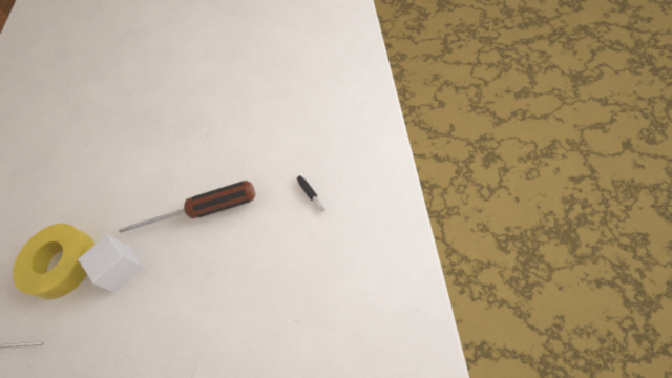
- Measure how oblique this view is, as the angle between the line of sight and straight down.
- around 31°
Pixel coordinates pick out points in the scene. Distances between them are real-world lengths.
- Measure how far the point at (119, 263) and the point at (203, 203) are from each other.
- around 85 millimetres
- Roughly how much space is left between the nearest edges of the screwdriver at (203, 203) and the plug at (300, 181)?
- around 41 millimetres
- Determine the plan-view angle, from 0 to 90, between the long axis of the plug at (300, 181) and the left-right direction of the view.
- around 57°
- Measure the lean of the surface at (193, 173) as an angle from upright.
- around 90°
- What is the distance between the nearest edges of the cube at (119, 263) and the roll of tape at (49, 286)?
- around 13 millimetres
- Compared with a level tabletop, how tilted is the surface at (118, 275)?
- around 90°
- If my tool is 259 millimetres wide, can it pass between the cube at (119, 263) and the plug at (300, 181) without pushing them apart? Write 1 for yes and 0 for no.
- 0
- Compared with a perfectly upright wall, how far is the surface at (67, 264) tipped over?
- around 89°
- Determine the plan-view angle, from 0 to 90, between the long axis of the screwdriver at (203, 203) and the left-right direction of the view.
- around 13°
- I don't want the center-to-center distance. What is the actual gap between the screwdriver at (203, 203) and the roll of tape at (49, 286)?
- around 33 millimetres
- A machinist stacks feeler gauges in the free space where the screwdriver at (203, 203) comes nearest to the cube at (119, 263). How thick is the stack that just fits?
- around 11 millimetres
